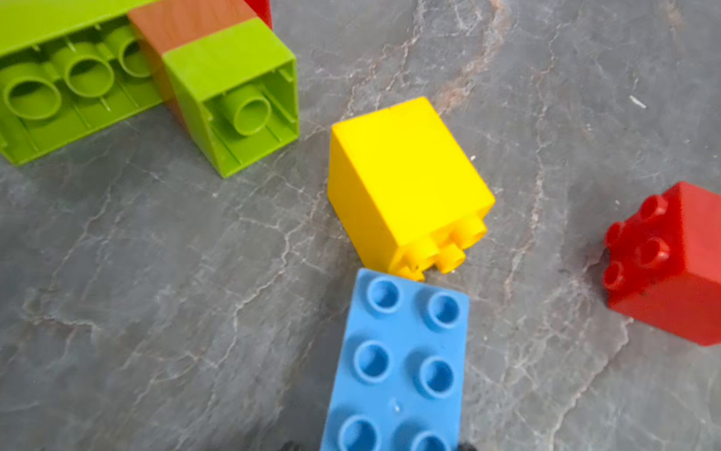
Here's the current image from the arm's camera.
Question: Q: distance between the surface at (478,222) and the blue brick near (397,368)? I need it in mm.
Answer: About 44mm.

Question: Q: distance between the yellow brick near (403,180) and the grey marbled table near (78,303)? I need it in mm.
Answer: About 96mm.

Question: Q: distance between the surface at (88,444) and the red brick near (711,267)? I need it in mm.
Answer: About 172mm.

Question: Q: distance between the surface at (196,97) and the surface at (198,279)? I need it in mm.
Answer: About 48mm.

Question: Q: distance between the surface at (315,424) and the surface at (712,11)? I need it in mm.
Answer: About 313mm.

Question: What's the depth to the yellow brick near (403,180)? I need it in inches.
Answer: About 4.0in.

